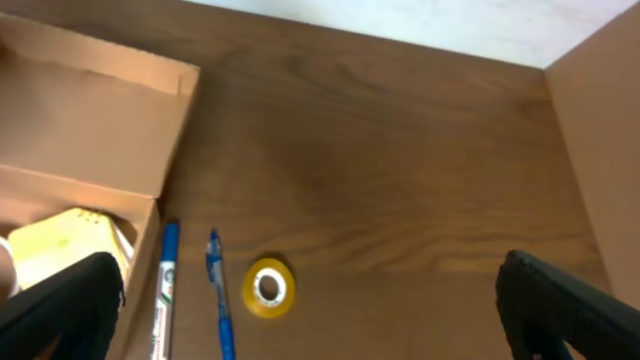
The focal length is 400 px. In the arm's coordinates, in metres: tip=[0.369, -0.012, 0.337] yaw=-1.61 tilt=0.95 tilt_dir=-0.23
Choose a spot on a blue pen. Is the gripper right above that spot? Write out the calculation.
Blue pen: pixel (214, 245)
Spot straight below the gripper: (217, 333)
Error right in the image ≈ -0.013 m
Error up in the image ≈ 0.085 m
Image right, in the arm's axes = (cos(yaw), sin(yaw)) = (cos(-1.61), sin(-1.61)) = (-0.039, -0.999)
Image up, in the arm's axes = (-sin(yaw), cos(yaw)) = (0.999, -0.039)
Move = error right × image right + error up × image up = -0.013 × (-0.039, -0.999) + 0.085 × (0.999, -0.039) = (0.085, 0.010) m
Goal = tip + move = (0.369, -0.012) + (0.085, 0.010) = (0.454, -0.002) m
Length of the move = √(0.085² + 0.010²) = 0.086 m
Lined up (within 0.02 m)? 0.086 ≥ 0.02, so no
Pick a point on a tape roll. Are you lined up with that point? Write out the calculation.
Tape roll: pixel (267, 307)
Spot straight below the gripper: (217, 333)
Error right in the image ≈ 0.046 m
Error up in the image ≈ 0.025 m
Image right, in the arm's axes = (cos(yaw), sin(yaw)) = (cos(-1.61), sin(-1.61)) = (-0.039, -0.999)
Image up, in the arm's axes = (-sin(yaw), cos(yaw)) = (0.999, -0.039)
Move = error right × image right + error up × image up = 0.046 × (-0.039, -0.999) + 0.025 × (0.999, -0.039) = (0.023, -0.047) m
Goal = tip + move = (0.369, -0.012) + (0.023, -0.047) = (0.392, -0.059) m
Length of the move = √(0.023² + (-0.047)²) = 0.052 m
Lined up (within 0.02 m)? 0.052 ≥ 0.02, so no
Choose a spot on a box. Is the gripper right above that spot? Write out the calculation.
Box: pixel (55, 106)
Spot straight below the gripper: (217, 333)
Error right in the image ≈ -0.174 m
Error up in the image ≈ 0.181 m
Image right, in the arm's axes = (cos(yaw), sin(yaw)) = (cos(-1.61), sin(-1.61)) = (-0.039, -0.999)
Image up, in the arm's axes = (-sin(yaw), cos(yaw)) = (0.999, -0.039)
Move = error right × image right + error up × image up = -0.174 × (-0.039, -0.999) + 0.181 × (0.999, -0.039) = (0.188, 0.167) m
Goal = tip + move = (0.369, -0.012) + (0.188, 0.167) = (0.557, 0.155) m
Length of the move = √(0.188² + 0.167²) = 0.251 m
Lined up (within 0.02 m)? 0.251 ≥ 0.02, so no
